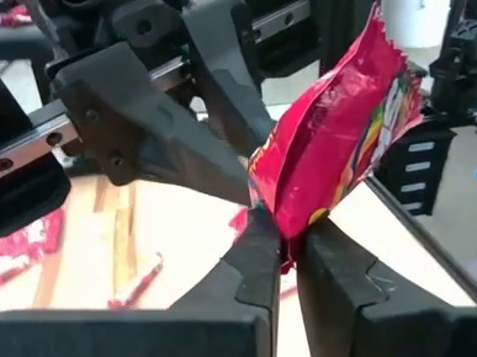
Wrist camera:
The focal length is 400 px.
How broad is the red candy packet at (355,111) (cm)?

2.5cm

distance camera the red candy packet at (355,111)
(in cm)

8.9cm

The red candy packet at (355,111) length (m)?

0.047m

